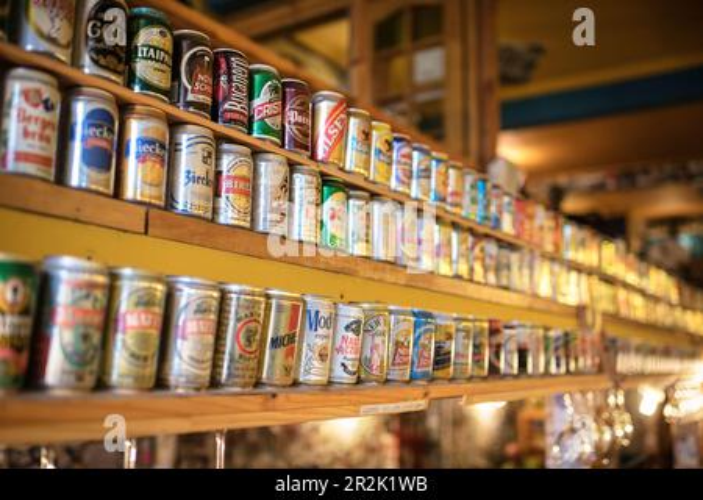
Actual length of the vintage beer can near x=69, y=324, please. Give it in cm.
Approx. 12.2 centimeters.

how wide the vintage beer can near x=69, y=324 is? Give it in cm.
Approx. 6.2 centimeters.

I'd like the distance from the camera to the vintage beer can near x=69, y=324. Give it in cm.
Approx. 98.3 centimeters.

